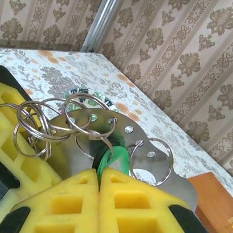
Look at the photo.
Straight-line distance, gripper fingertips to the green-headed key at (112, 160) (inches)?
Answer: 0.5 in.
